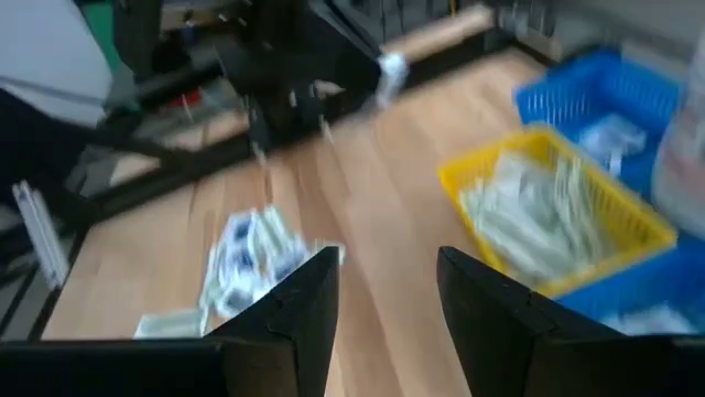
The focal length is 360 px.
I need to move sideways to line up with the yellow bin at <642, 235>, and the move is 7.5 in to the right.
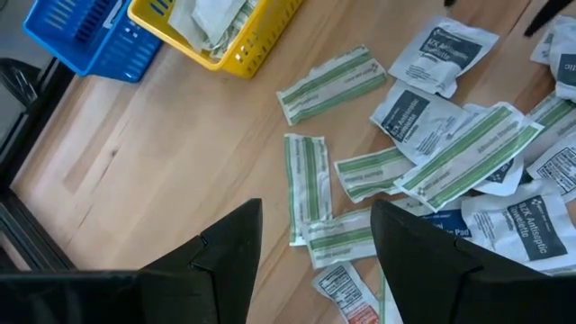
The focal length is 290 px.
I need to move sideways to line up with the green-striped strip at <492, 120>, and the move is 4.8 in to the right.
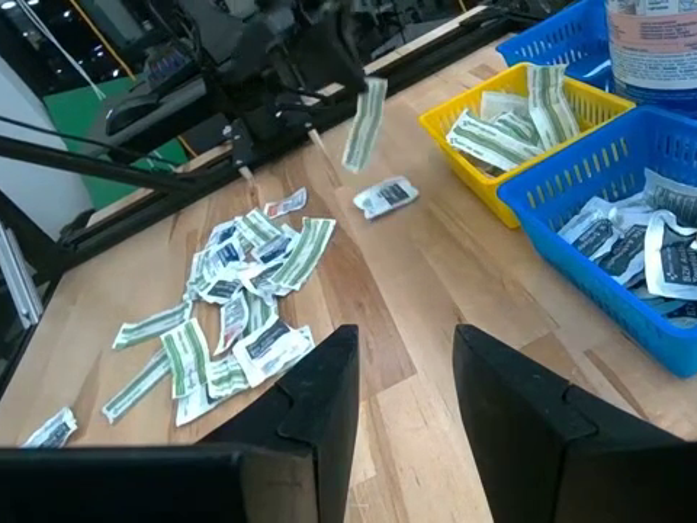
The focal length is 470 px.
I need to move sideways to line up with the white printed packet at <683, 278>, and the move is 5.7 in to the right.
